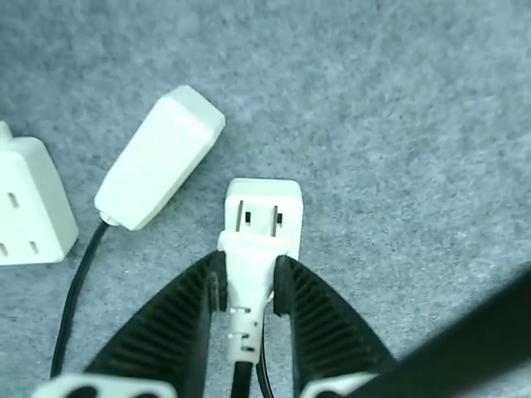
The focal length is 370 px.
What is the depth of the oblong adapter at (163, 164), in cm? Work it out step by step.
True size ≈ 2.1 cm
Edge pixels: (129, 141), (185, 180)
Size in pixels = sqrt((185 - 129)^2 + (180 - 141)^2) = 68 px
Depth = focal length * true size / size in pixels = 370 * 2.1 / 68 = 11.4 cm
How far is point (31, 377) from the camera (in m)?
0.214
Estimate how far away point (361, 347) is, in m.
0.087
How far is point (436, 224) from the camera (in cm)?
16.3
